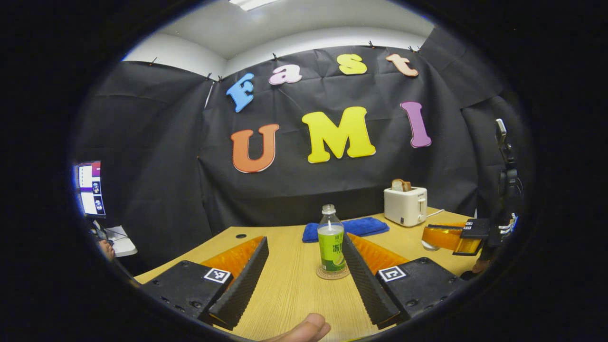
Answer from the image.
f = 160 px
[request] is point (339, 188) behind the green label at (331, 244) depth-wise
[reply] Yes.
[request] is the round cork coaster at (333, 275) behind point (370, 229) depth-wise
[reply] No.
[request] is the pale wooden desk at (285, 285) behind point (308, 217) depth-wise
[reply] No.
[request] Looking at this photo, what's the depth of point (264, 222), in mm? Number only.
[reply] 730
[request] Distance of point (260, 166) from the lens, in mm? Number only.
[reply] 754
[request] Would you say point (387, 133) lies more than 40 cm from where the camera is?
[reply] Yes.
